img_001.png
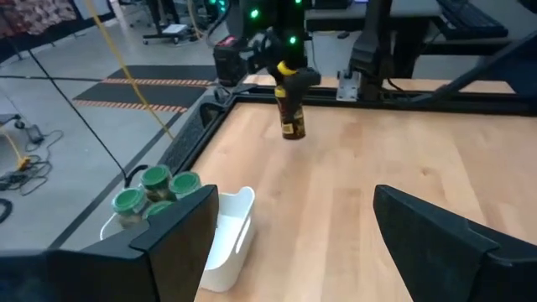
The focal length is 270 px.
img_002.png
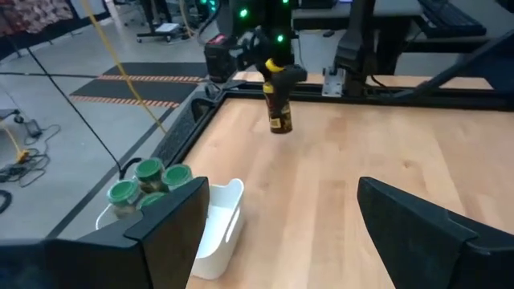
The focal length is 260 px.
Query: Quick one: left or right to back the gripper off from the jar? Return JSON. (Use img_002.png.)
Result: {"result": "right"}
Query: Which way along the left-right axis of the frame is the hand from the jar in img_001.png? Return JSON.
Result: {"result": "right"}
